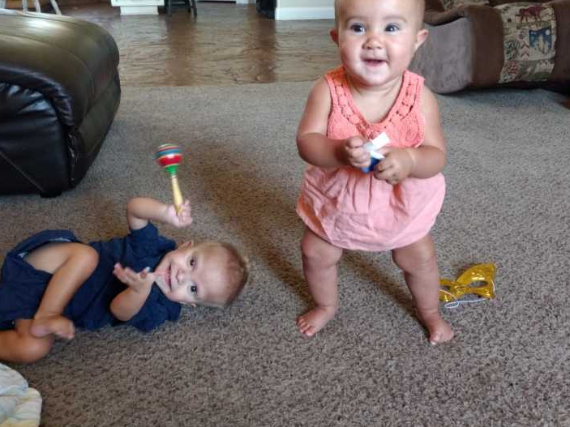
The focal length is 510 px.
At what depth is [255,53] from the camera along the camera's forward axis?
3771mm

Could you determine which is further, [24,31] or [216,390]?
[24,31]

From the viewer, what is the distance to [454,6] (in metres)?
2.73

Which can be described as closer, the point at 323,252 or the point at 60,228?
the point at 323,252

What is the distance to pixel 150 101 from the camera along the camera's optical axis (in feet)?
8.13

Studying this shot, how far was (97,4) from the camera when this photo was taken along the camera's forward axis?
25.0ft

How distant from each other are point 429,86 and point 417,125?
198cm

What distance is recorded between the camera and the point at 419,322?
1.03 meters

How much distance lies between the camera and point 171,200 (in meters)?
1.50

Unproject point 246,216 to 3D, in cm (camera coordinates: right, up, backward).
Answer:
(-11, -1, -143)

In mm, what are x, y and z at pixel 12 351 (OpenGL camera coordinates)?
(-472, -239, -868)

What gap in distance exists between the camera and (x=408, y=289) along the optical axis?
44.5 inches

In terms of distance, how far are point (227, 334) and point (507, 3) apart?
2518 mm

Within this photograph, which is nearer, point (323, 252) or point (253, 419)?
point (253, 419)

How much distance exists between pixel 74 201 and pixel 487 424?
1.19 meters

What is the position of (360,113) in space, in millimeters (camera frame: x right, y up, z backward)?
(129, 172, -879)

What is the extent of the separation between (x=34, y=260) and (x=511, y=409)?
2.89 feet

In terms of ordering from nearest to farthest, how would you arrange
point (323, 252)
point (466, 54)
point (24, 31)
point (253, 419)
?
point (253, 419)
point (323, 252)
point (24, 31)
point (466, 54)

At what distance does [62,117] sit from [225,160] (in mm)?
598

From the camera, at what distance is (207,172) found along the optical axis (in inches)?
66.9

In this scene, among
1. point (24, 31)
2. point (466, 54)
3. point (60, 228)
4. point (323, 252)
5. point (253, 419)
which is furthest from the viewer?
point (466, 54)

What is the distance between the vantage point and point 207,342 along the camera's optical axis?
961 mm

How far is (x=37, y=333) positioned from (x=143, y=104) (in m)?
1.76
